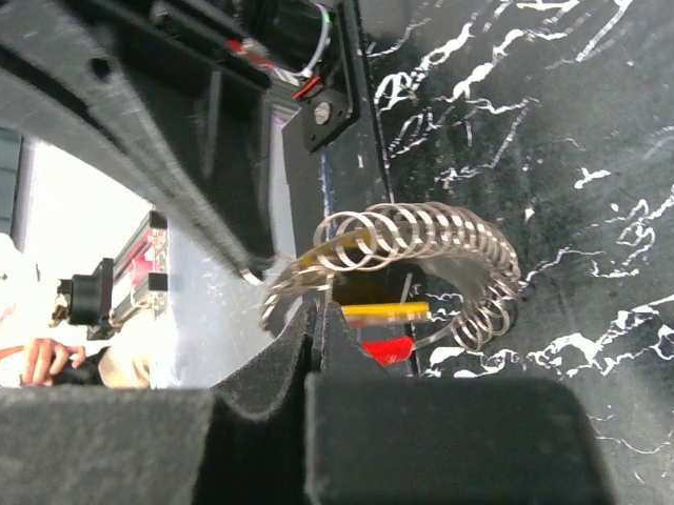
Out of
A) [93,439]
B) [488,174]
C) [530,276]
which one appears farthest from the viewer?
[488,174]

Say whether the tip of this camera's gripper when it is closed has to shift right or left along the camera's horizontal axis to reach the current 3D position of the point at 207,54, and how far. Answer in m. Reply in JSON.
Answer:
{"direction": "left", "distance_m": 0.042}

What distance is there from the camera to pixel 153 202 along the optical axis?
157 mm

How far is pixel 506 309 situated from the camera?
24.7 cm

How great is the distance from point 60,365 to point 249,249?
852mm

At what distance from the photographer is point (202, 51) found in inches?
6.72

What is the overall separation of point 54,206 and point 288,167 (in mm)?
1630

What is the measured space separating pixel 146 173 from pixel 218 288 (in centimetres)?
42.7

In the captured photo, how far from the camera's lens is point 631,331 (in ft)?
0.649

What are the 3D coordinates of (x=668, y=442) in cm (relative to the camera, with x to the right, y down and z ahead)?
(13.6, 7.8, 18.2)

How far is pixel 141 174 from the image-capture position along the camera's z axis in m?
0.154

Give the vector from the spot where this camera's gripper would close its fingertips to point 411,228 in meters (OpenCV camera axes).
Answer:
(0.035, -0.028, 0.026)

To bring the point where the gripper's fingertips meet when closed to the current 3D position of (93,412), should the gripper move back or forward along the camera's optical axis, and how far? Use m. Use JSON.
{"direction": "back", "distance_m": 0.117}

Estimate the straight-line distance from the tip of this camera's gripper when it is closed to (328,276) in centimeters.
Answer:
2.0

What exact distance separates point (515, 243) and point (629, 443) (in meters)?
0.107

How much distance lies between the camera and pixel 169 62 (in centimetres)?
16.3

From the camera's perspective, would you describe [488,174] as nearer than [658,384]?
No

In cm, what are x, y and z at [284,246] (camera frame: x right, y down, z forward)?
(-5.0, -0.6, 44.3)

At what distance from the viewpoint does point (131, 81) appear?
0.486 feet

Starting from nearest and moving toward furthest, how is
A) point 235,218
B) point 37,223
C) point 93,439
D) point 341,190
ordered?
point 93,439, point 235,218, point 341,190, point 37,223

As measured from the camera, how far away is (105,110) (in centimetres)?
14.9

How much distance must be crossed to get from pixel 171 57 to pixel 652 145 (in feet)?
0.667

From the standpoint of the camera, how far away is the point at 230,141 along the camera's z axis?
0.175m

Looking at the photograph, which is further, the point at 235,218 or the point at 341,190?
the point at 341,190

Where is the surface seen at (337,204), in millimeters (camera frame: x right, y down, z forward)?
(1, -40, 386)

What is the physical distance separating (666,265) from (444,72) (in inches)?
7.14

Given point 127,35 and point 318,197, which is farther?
point 318,197
